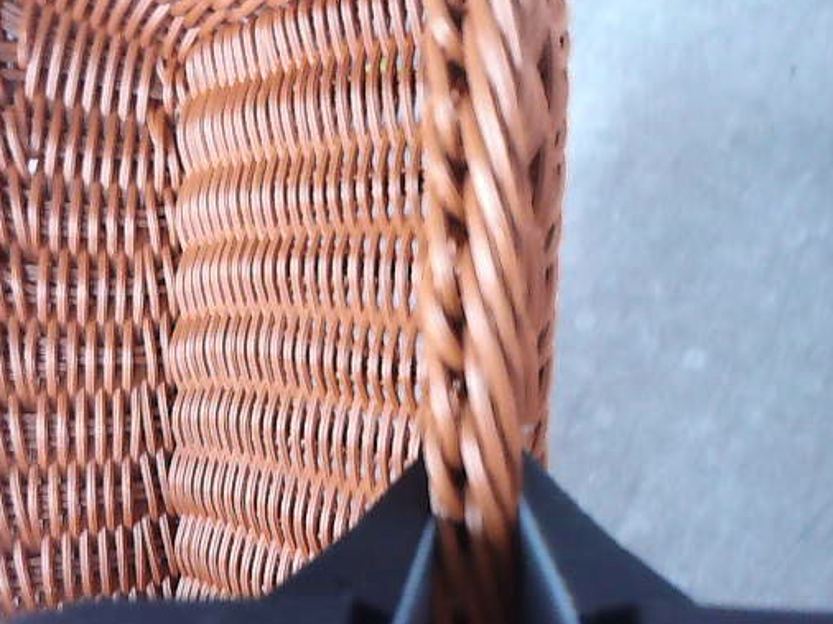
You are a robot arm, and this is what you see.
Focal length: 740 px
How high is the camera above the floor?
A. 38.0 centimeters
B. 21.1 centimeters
A
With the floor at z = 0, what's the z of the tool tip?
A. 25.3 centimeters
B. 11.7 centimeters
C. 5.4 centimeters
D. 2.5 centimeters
A
